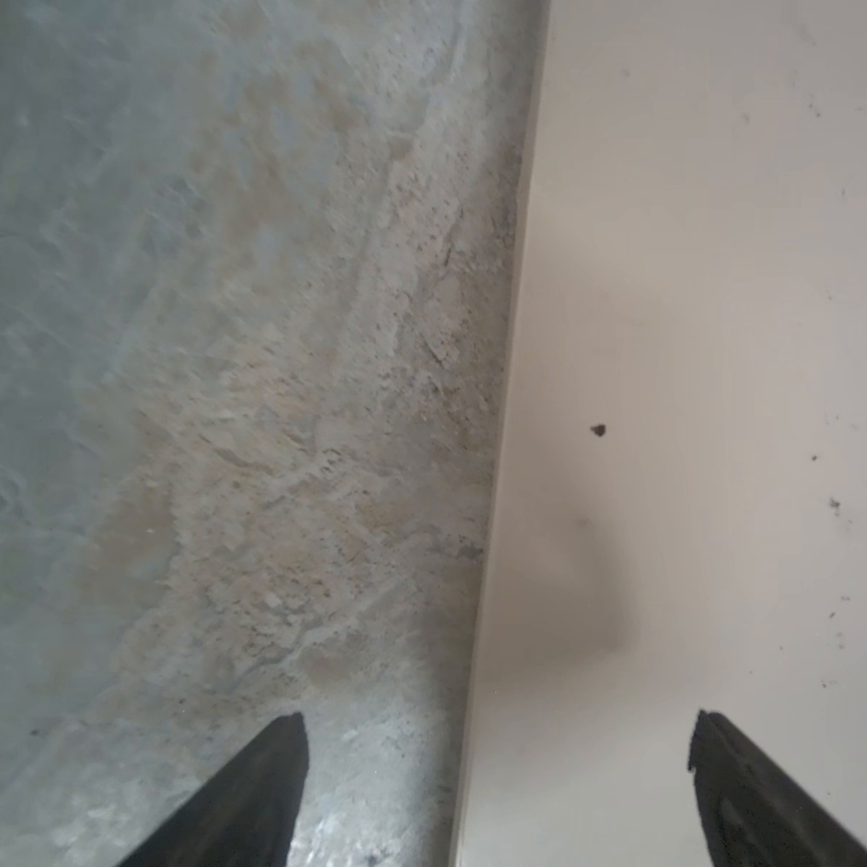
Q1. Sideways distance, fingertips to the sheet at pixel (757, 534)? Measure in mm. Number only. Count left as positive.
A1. -76

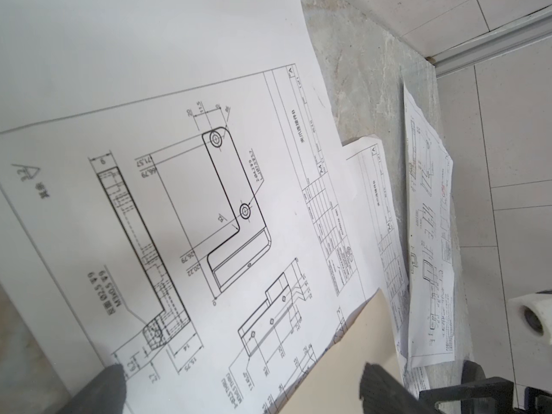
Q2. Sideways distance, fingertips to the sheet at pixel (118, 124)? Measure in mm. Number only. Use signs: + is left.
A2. +46

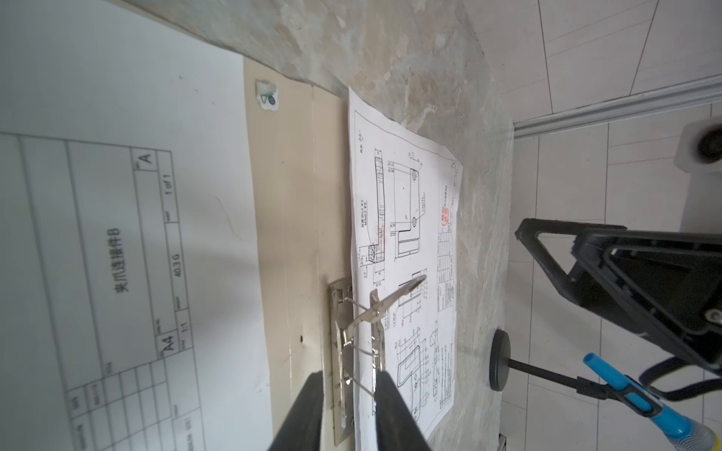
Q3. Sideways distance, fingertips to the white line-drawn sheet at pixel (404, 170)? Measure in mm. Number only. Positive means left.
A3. -51

